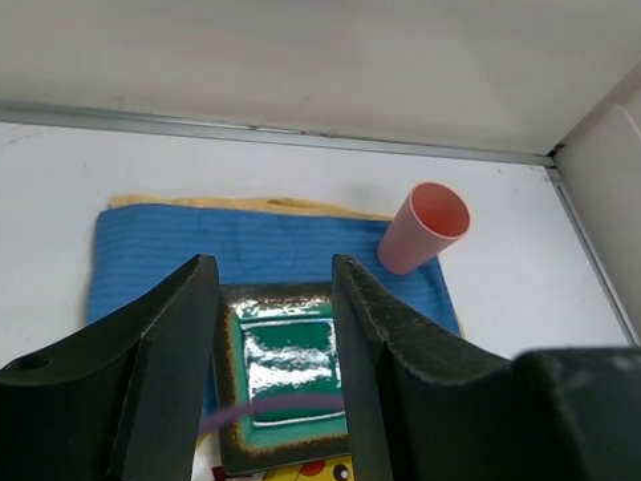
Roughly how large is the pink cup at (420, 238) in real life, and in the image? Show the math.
Real size ≈ 13.8 cm
Edge pixels: (398, 275), (451, 190)
Size in the image = √((451 - 398)² + (275 - 190)²) = 100 px
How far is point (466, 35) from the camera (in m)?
0.73
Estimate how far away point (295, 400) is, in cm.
58.9
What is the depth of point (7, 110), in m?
0.69
